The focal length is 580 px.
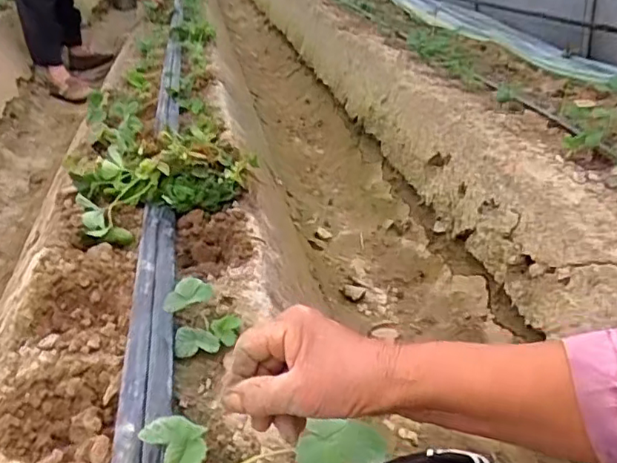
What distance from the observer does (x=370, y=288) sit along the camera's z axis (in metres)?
1.201

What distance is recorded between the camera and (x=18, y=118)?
1.859 metres

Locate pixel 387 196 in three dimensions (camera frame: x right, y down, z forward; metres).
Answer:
(0.199, -0.089, 1.454)

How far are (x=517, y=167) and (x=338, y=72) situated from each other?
1049 millimetres

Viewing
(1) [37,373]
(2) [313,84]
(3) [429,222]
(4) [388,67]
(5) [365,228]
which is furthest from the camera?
(2) [313,84]

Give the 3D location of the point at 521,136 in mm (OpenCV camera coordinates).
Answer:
(463, -207, 1256)

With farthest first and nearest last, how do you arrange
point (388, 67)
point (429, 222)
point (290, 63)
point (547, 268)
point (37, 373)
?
point (290, 63) > point (388, 67) > point (429, 222) > point (547, 268) > point (37, 373)

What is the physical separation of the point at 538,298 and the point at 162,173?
621 mm

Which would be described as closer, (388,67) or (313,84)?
(388,67)

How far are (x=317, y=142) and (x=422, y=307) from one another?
34.31 inches

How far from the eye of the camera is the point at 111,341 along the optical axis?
1.966 feet

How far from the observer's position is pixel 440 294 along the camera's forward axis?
112.9 centimetres

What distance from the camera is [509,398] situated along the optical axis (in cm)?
36.3

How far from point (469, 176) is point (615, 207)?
12.42 inches

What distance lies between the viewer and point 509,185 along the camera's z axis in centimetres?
110.0

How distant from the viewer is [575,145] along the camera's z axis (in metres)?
1.178

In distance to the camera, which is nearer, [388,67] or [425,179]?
[425,179]

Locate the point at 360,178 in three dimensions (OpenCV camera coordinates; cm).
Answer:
(14.2, -14.4, 156.8)

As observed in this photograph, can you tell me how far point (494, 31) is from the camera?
2269mm

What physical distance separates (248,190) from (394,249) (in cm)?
51.8

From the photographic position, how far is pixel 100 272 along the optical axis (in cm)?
69.0

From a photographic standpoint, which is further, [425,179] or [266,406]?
[425,179]

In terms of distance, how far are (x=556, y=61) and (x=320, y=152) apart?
0.891m
